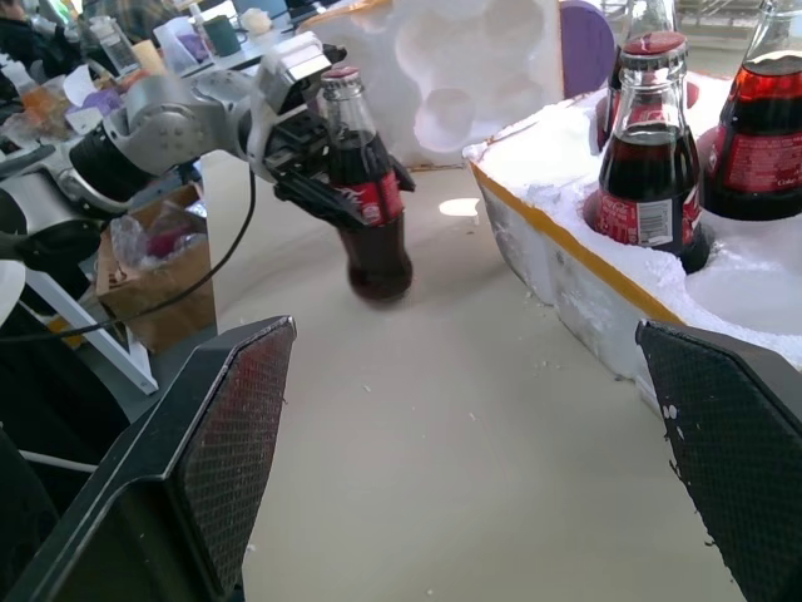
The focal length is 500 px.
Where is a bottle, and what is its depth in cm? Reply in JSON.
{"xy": [360, 166], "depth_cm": 34.2}
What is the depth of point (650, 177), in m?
0.243
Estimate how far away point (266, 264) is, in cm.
52.5
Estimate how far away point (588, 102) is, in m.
0.372
